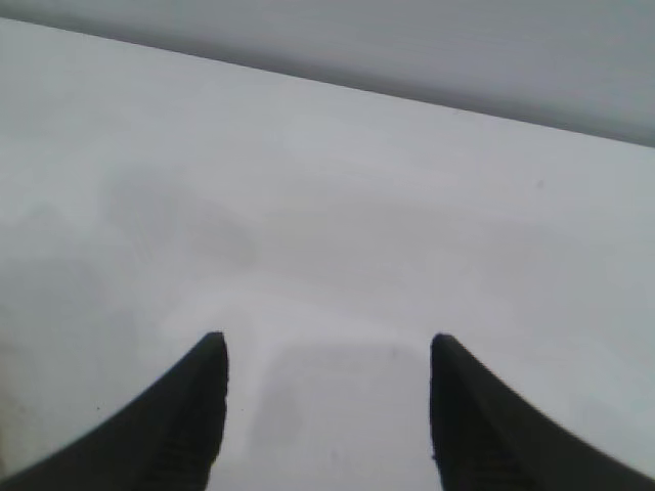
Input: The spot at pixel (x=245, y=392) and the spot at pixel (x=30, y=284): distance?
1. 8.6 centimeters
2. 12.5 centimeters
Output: 2.
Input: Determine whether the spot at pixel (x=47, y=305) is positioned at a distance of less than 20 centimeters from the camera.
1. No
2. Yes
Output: 1.
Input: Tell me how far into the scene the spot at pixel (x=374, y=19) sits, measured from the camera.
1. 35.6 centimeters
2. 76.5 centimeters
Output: 1.
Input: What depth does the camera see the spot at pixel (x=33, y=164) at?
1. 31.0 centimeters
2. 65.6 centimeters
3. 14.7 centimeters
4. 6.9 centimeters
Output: 1.
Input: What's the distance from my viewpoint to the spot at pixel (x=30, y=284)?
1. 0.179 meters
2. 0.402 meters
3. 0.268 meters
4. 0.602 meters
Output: 3.
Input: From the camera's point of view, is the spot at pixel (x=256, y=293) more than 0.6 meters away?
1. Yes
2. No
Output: 2.
